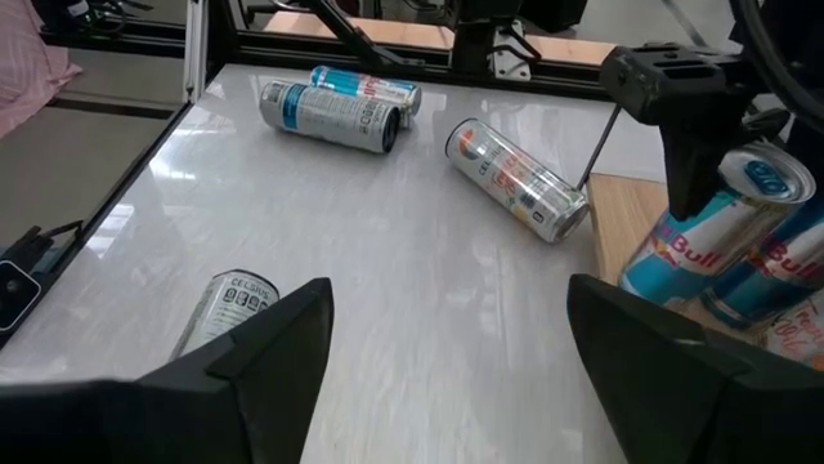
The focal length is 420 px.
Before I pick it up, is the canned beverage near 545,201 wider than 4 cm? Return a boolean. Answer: true
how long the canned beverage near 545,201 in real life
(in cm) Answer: 15.9 cm
